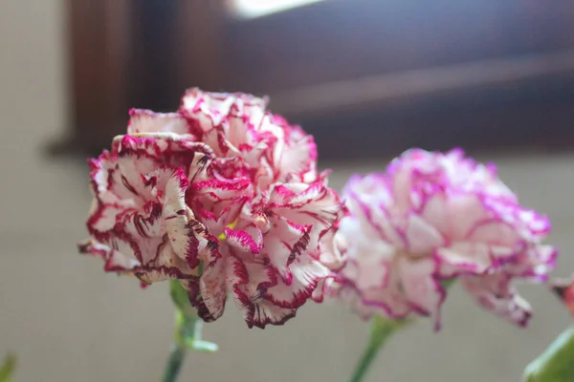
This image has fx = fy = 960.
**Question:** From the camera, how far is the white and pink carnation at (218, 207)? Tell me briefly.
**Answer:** Maybe 23.3 cm.

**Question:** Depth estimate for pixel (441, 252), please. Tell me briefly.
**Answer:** Around 28.6 cm.

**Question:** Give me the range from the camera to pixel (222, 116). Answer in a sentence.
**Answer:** Its depth is about 24.8 cm.

